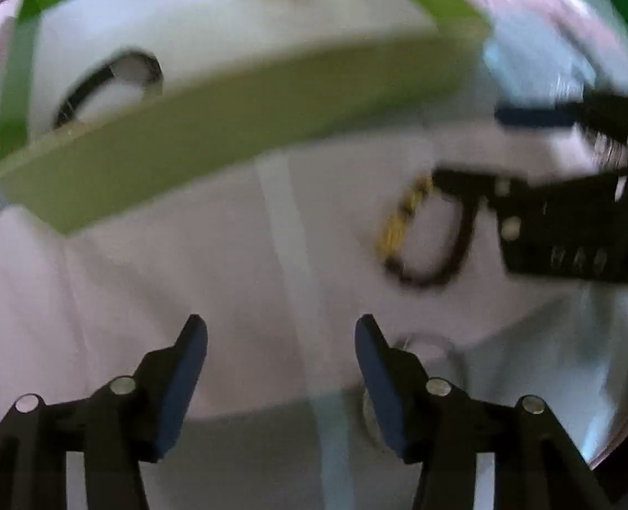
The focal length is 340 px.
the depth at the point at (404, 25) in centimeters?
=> 21.3cm
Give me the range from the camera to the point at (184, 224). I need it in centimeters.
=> 16.0cm
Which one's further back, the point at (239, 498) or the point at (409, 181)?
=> The point at (409, 181)
